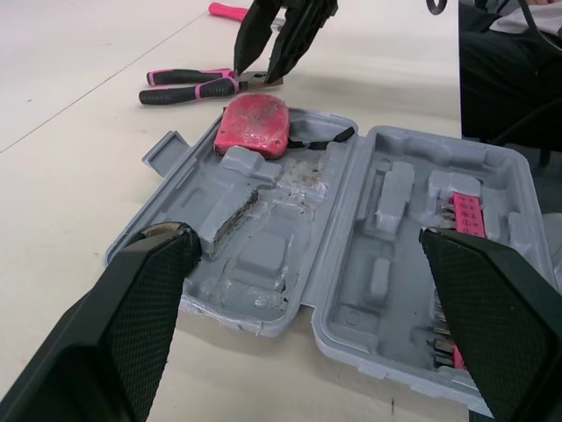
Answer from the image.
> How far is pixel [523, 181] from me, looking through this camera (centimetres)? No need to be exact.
25 cm.
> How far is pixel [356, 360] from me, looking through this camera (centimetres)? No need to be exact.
16 cm.
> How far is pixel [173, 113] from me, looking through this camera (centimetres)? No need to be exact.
36 cm.
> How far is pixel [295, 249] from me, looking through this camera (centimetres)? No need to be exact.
22 cm.
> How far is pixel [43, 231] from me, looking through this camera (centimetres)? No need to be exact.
25 cm.
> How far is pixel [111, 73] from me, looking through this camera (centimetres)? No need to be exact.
43 cm.
